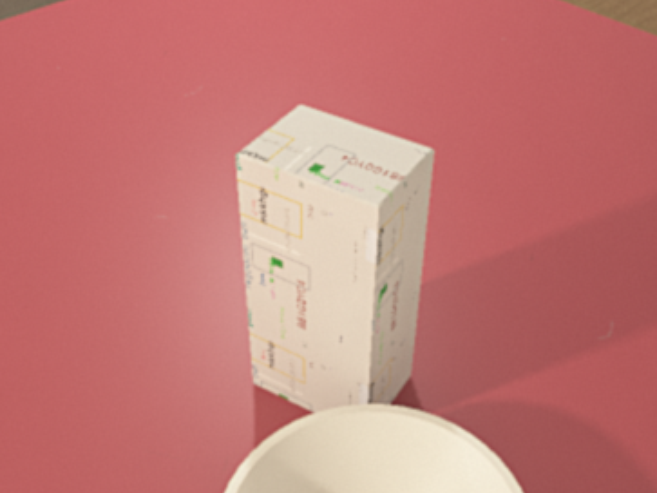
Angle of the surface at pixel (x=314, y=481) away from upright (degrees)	50
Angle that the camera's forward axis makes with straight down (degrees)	50
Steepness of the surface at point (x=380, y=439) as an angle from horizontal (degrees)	42
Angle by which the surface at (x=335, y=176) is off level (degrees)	0
